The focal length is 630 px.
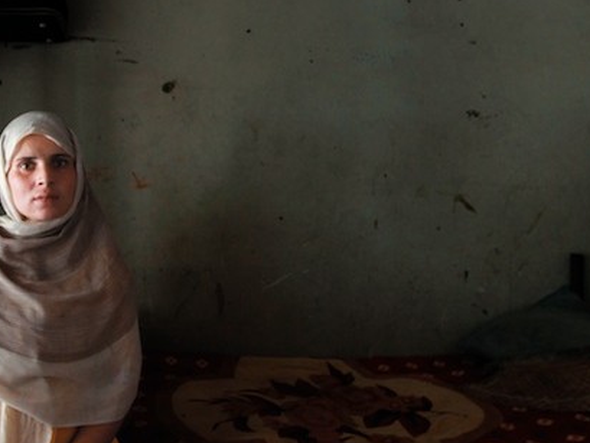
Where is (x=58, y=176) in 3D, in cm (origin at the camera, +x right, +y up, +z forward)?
(-55, 10, 143)

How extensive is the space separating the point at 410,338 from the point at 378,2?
1321mm

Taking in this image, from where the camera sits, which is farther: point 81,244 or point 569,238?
point 569,238

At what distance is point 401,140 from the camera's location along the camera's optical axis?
253 centimetres

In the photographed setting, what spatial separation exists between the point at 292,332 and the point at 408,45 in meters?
1.20

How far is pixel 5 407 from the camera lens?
1.28m

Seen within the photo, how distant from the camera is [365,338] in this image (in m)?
2.57

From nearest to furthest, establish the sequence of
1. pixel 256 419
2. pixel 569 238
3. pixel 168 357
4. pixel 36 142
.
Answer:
pixel 36 142
pixel 256 419
pixel 168 357
pixel 569 238

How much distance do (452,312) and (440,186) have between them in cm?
50

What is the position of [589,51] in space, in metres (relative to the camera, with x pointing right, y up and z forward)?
(1.16, 0.68, 2.66)

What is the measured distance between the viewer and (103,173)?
2301 millimetres

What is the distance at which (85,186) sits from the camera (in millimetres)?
1526

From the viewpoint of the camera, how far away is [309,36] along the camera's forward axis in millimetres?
2422

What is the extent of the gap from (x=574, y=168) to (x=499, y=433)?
1287mm

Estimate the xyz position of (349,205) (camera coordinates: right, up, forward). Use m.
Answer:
(0.21, 0.06, 2.51)

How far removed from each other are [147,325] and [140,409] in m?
0.57

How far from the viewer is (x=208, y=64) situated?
7.72 ft

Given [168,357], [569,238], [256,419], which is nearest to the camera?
[256,419]

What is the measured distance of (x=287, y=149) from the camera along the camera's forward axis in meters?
2.44

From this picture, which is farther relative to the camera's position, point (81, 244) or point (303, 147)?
point (303, 147)

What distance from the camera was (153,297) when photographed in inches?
93.7

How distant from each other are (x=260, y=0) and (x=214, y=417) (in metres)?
1.51

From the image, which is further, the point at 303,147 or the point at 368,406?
the point at 303,147
